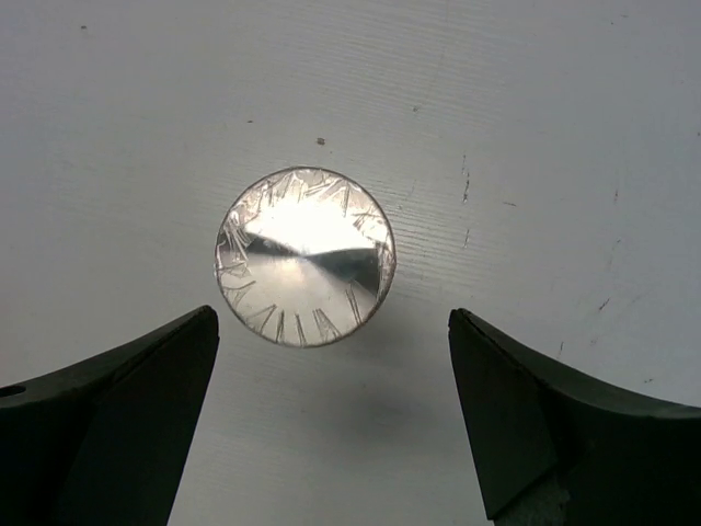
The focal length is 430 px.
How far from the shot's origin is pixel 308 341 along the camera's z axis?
0.530ft

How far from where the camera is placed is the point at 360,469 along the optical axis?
30.8 centimetres

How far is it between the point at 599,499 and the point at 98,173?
0.365 m

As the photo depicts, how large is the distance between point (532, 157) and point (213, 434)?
1.012 ft

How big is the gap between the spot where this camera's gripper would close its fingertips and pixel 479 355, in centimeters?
5.4

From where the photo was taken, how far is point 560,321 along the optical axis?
303mm

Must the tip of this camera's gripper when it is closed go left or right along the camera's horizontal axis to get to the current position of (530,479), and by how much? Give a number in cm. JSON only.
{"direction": "right", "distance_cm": 4.1}

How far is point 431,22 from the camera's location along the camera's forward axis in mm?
313

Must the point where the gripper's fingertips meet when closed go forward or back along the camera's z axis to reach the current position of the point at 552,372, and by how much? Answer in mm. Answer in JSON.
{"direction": "back", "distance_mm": 60}

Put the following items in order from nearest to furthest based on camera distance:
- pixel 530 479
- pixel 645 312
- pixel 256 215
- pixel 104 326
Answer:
pixel 530 479, pixel 256 215, pixel 645 312, pixel 104 326

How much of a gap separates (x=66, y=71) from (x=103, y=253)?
14.5 centimetres

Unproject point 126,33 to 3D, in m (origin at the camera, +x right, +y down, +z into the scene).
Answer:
(-0.173, -0.182, 0.326)

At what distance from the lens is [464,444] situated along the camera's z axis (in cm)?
30.4

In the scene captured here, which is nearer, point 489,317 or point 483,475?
point 483,475

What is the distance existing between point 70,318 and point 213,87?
206mm

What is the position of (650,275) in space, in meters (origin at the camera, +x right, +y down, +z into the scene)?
(0.212, 0.004, 0.300)

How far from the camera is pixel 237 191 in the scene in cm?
31.8

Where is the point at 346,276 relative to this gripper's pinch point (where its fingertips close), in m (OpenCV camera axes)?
(0.005, -0.014, 0.010)

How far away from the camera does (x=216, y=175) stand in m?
0.319

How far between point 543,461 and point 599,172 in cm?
28.7

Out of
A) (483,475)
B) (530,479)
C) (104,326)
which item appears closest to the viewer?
(530,479)

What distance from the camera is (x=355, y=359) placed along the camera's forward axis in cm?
31.0

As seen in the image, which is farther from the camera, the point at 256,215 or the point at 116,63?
the point at 116,63

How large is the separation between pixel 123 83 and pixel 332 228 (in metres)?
0.268

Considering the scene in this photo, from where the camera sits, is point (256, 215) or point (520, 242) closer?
point (256, 215)

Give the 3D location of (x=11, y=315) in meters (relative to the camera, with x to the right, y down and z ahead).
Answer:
(-0.261, 0.035, 0.326)

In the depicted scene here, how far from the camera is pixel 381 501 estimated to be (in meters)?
0.306
